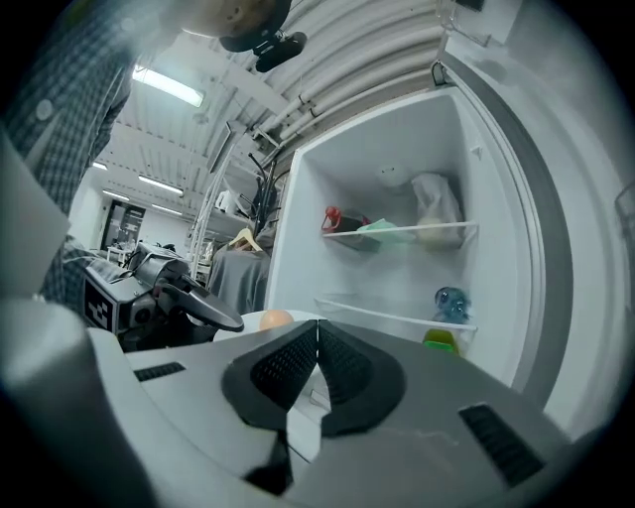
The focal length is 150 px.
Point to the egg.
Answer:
(276, 318)

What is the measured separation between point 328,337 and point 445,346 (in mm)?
366

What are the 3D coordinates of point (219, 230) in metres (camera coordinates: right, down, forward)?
(-1.109, -0.219, 1.476)

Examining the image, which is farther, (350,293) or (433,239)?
(350,293)

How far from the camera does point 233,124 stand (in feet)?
4.543

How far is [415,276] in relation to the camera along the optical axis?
513 millimetres

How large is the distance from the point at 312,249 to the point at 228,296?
0.515 meters

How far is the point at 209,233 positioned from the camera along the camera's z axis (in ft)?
5.386

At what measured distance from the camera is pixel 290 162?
164.8 centimetres

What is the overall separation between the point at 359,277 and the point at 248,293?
0.493 meters

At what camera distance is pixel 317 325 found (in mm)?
101

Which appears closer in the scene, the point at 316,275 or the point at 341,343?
the point at 341,343

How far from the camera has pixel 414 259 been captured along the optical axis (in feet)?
1.729

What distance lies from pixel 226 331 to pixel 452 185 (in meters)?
0.594

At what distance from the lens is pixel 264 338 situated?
0.075 m

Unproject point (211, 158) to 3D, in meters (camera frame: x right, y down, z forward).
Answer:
(-1.761, -1.502, 1.906)

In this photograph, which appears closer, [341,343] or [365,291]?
[341,343]

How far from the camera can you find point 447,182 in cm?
32.9
